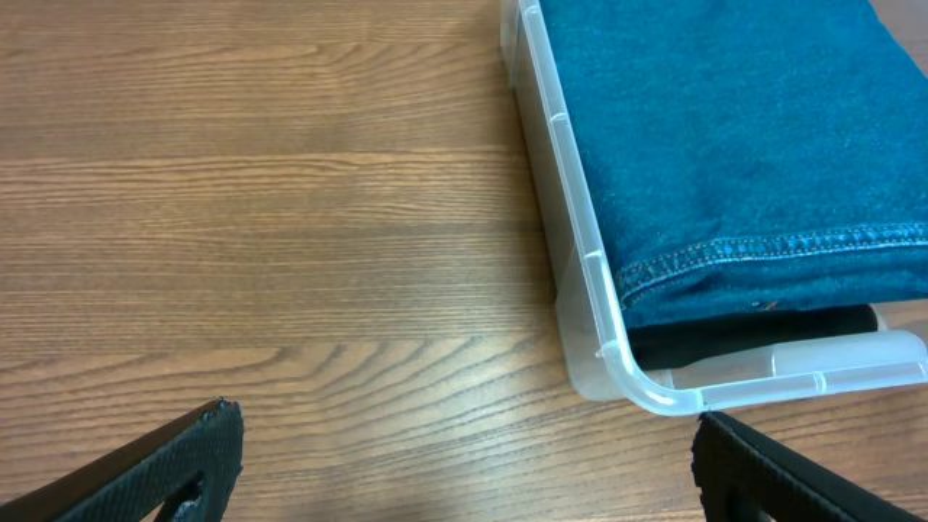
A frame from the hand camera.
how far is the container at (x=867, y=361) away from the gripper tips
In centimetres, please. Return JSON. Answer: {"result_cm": 24.6}
